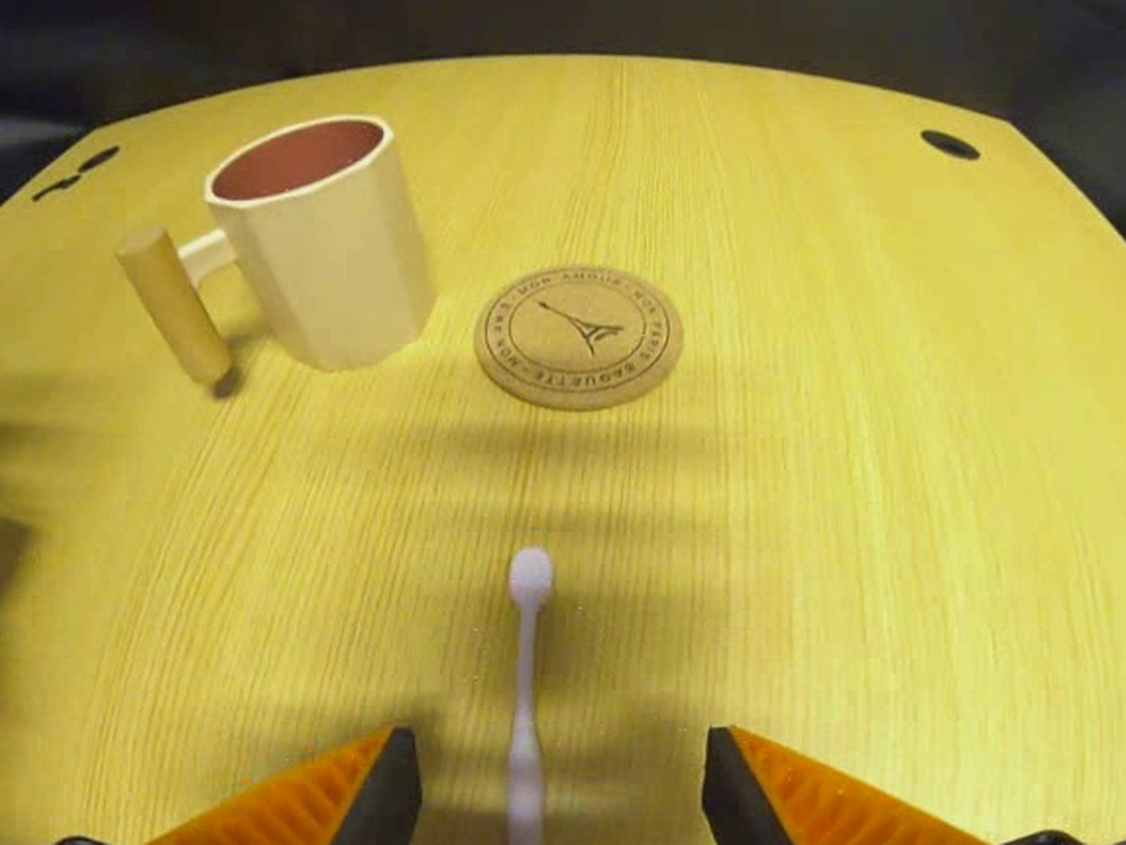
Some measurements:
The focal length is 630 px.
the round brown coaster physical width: 9.1 centimeters
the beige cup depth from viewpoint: 19.2 centimeters
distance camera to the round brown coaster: 27.6 centimeters
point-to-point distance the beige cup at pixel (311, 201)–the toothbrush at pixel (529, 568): 16.4 centimeters
